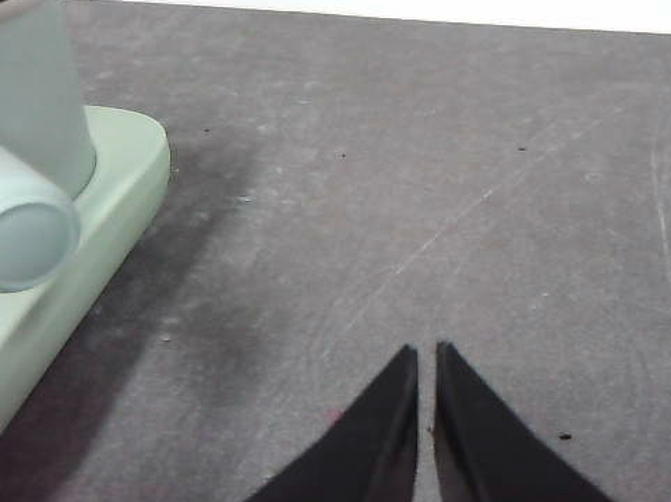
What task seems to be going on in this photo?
The gripper seems to be hovering over a worn grey surface, but the exact task isn't clear.
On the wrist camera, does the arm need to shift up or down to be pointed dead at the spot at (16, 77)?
Up.
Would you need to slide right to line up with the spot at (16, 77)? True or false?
False.
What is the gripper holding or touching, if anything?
Nothing that can be seen
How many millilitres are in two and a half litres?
2,500 millilitres
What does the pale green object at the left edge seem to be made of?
It seems to be made of smooth plastic.
